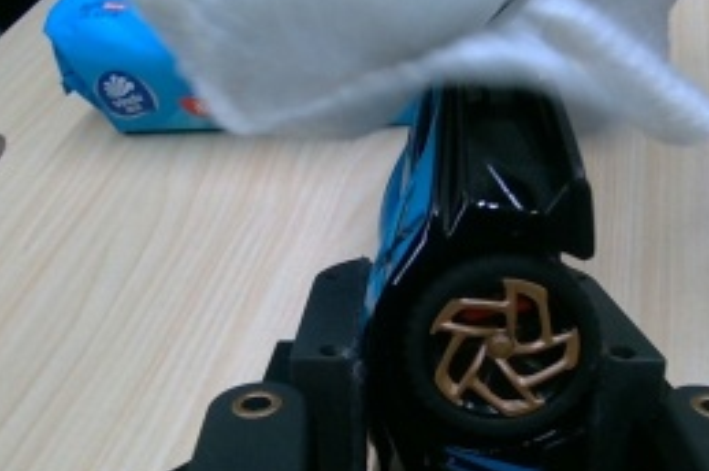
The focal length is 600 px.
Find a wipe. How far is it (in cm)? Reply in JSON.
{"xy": [466, 12], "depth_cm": 9.3}
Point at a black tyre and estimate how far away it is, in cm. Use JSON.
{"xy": [505, 343], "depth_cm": 7.8}
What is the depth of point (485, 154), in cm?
8.2
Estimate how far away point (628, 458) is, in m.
0.077
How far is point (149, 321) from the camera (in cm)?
25.3
